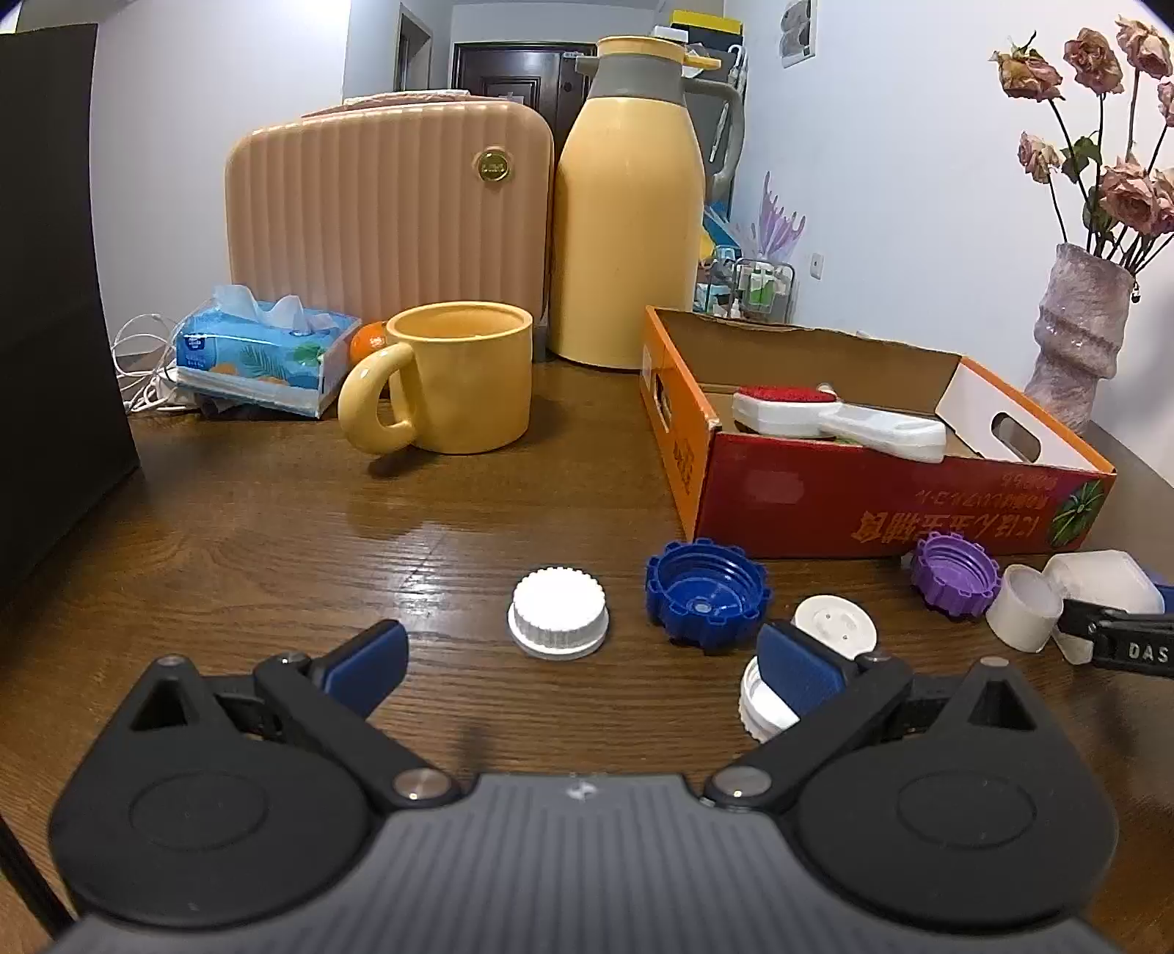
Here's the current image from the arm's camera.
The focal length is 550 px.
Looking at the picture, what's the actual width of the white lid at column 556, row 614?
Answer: Approx. 4.0 cm
